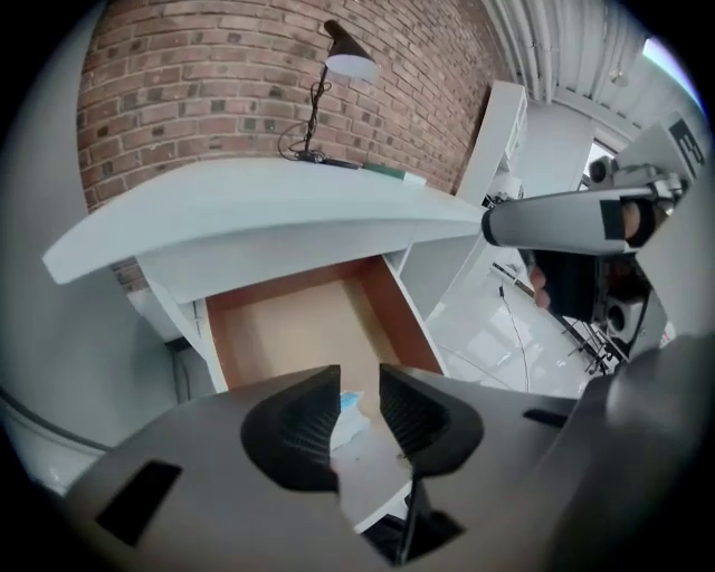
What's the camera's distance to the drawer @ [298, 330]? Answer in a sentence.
The camera is 264 millimeters from the drawer @ [298, 330].
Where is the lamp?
On the white desk
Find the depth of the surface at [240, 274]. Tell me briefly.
About 122 millimeters from the camera.
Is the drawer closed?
No, it's open
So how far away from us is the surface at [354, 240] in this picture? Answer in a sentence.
The camera is 180 millimeters from the surface at [354, 240].
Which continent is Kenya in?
Africa
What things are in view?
A white desk with an open drawer, a black lamp, a brick wall, a white shelf unit, a black gripper and another robotic device on the right.
